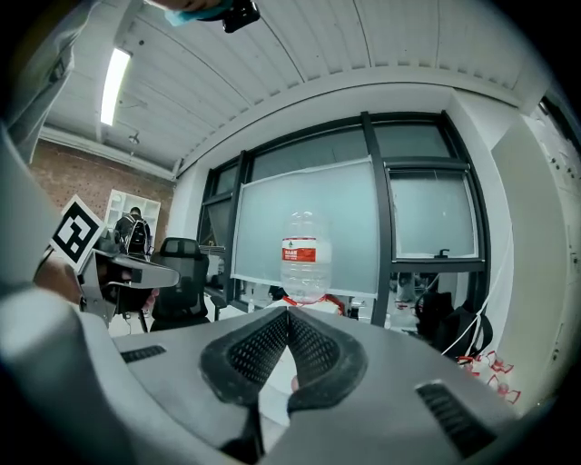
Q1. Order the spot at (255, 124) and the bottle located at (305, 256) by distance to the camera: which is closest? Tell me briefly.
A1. the bottle located at (305, 256)

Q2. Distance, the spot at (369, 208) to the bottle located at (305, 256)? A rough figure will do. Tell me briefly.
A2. Straight line: 3 feet.

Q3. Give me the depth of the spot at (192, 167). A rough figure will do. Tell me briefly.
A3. 7 feet.

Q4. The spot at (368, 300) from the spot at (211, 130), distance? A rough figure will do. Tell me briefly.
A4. I get 9 feet.

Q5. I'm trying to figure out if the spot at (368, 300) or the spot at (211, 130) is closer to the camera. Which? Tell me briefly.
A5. The spot at (368, 300), by the look of it.

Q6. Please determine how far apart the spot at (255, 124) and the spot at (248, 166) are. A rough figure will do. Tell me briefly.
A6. My estimate is 2 feet.

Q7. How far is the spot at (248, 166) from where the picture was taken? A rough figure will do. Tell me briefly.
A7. The spot at (248, 166) sits about 6 feet away.

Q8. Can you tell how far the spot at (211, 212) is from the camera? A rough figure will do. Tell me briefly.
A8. The spot at (211, 212) sits about 7 feet away.

